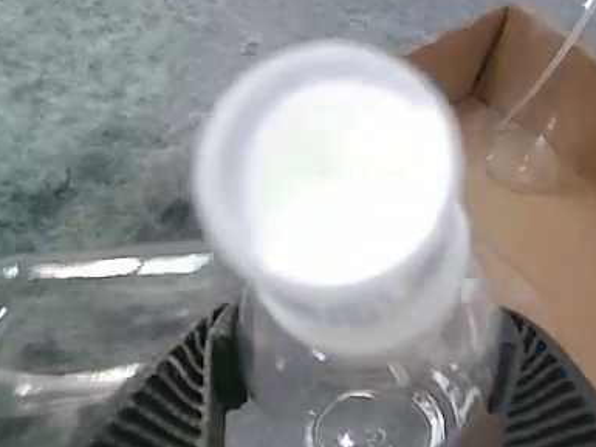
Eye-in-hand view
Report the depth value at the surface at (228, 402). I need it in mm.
Approx. 120 millimeters
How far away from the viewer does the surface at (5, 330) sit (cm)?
Approx. 24.5 centimeters
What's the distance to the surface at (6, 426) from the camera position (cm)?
Approx. 22.8 centimeters
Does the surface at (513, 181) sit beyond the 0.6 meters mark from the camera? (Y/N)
N
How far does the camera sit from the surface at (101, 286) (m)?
Approx. 0.261 meters
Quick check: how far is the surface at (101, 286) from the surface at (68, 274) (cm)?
Approx. 1.2 centimeters
